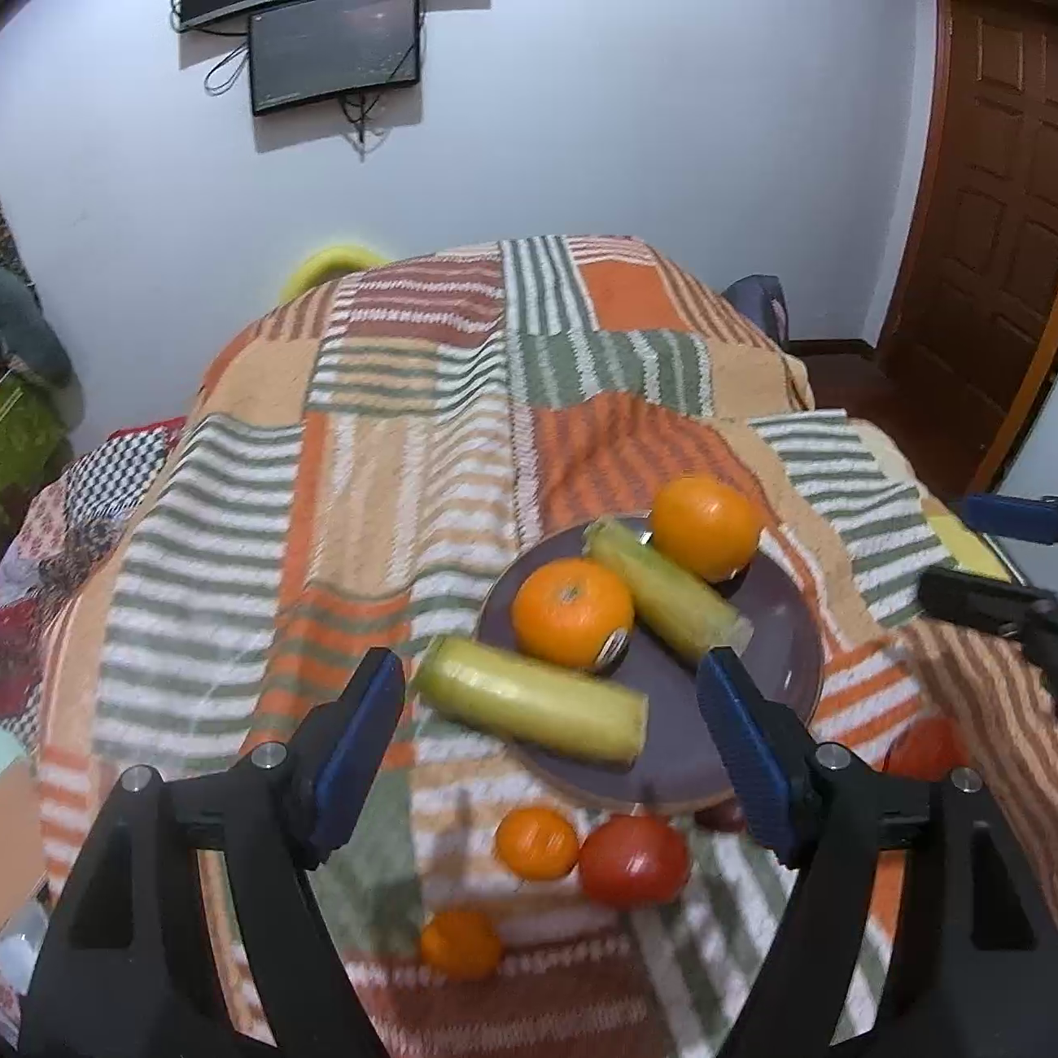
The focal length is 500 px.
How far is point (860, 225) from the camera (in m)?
1.441
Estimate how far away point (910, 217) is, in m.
1.357
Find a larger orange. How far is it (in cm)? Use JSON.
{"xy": [705, 527], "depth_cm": 26.4}
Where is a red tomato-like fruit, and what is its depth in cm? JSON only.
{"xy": [634, 859], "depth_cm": 16.1}
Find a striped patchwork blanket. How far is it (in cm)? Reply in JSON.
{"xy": [406, 456], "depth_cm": 39.4}
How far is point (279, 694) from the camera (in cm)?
22.7
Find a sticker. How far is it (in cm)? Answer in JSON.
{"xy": [613, 650], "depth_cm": 24.3}
